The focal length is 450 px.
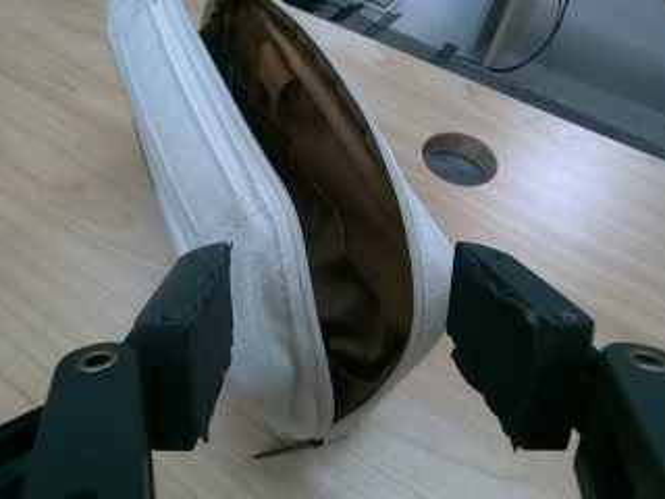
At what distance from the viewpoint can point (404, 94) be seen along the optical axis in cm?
33.3

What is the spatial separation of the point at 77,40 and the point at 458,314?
374mm

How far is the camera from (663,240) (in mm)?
278

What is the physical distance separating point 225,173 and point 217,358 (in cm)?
5.4

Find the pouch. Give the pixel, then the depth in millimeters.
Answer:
[208,156], 126 millimeters

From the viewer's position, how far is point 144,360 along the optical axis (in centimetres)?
6.8

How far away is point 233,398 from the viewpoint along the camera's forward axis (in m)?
0.201

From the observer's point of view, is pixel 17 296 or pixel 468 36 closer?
pixel 17 296

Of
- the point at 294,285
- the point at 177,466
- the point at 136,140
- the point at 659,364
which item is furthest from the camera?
the point at 136,140

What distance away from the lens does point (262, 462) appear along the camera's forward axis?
18.8 centimetres

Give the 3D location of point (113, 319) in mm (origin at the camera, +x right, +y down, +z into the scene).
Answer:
(-108, 34, 215)

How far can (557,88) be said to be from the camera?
4.628 ft

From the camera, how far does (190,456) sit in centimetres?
18.6

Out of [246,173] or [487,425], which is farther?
[487,425]

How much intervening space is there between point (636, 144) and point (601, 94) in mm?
216

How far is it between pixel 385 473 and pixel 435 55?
151.3 cm

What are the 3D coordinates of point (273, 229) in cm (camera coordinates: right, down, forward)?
(-1.4, -0.5, 10.3)

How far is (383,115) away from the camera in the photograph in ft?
1.044
